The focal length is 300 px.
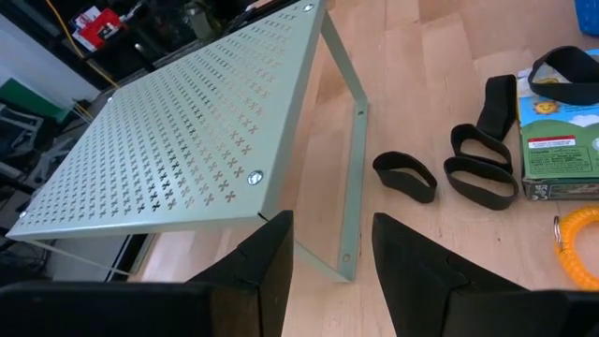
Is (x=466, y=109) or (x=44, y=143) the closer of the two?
(x=466, y=109)

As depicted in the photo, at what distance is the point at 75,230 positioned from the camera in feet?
0.73

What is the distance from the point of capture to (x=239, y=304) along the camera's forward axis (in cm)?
4.7

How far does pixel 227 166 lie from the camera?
182 millimetres

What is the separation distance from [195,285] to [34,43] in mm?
4096

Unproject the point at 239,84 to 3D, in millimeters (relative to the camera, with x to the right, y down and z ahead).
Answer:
(-52, -71, 246)

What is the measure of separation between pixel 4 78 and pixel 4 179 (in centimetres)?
100.3

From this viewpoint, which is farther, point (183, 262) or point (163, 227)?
point (183, 262)

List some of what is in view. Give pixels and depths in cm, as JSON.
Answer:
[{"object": "pale green box", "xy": [188, 132], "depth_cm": 23.6}]

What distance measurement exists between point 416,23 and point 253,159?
1.352ft

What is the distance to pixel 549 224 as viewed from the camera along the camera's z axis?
0.22 meters

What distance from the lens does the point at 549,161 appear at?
0.711 feet

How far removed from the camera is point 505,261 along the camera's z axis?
0.22 m

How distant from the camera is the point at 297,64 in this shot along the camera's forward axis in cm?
22.3

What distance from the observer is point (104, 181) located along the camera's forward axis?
252mm

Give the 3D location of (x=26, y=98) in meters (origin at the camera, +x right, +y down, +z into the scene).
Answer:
(-2.778, -0.734, 3.020)

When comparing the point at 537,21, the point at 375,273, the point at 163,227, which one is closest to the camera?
the point at 163,227
